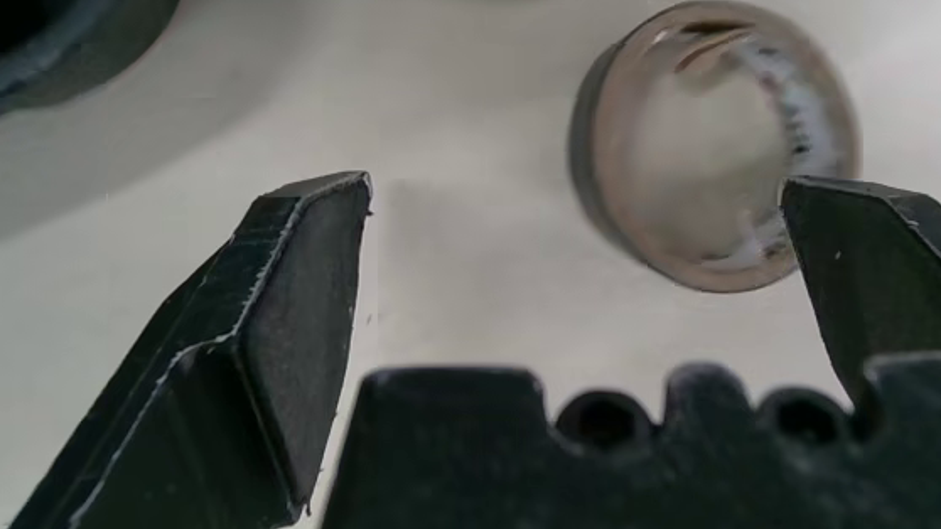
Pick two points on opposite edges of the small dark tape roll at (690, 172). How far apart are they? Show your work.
Physical size ≈ 5.3 cm
Edge pixels: (636, 256), (790, 21)
Size in the image = √((790 - 636)² + (256 - 21)²) = 281 px
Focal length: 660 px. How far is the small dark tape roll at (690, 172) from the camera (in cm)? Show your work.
Depth = focal length · physical size / size in the image = 660 · 5.3 / 281 = 12.4 cm
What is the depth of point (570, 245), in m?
0.123
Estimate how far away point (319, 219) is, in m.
0.080
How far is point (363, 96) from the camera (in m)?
0.117
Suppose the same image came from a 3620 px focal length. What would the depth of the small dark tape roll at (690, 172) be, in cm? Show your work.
Depth = focal length · physical size / size in the image = 3620 · 5.3 / 281 = 68.3 cm
